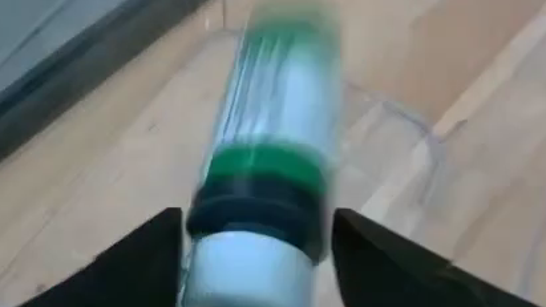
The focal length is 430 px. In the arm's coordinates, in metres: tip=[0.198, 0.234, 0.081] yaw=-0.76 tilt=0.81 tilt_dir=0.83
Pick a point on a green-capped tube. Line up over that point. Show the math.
Green-capped tube: pixel (269, 190)
Going straight down, the gripper lands at: (256, 228)
Offset right in the image ≈ 0.002 m
Offset up in the image ≈ 0.003 m
Image right, in the arm's axes = (cos(yaw), sin(yaw)) = (cos(-0.76), sin(-0.76)) = (0.725, -0.689)
Image up, in the arm's axes = (-sin(yaw), cos(yaw)) = (0.689, 0.725)
Move = offset right · image right + offset up · image up = 0.002 · (0.725, -0.689) + 0.003 · (0.689, 0.725) = (0.004, 0.001) m
Target = tip + move = (0.198, 0.234) + (0.004, 0.001) = (0.202, 0.235) m
Length of the move = √(0.004² + 0.001²) = 0.004 m
Lined up before moving (within 0.02 m)? 0.004 < 0.02, so yes
